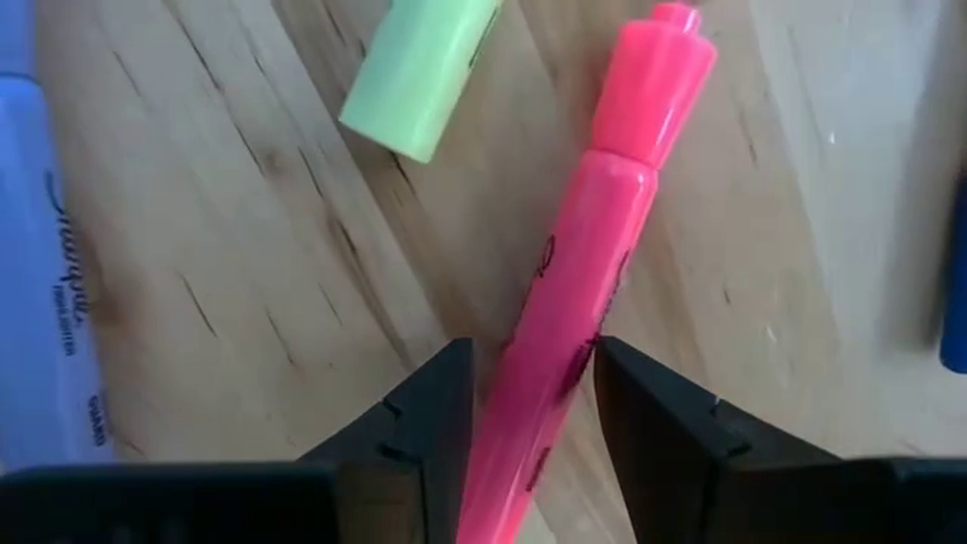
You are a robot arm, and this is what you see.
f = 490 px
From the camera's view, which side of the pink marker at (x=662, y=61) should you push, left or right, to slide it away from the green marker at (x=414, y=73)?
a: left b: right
a: left
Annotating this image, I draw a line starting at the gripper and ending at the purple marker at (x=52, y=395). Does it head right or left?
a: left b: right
a: left
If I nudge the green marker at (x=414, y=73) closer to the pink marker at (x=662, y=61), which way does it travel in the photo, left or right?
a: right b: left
a: right
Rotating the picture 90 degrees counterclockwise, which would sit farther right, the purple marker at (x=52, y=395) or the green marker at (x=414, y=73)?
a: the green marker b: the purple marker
b: the purple marker
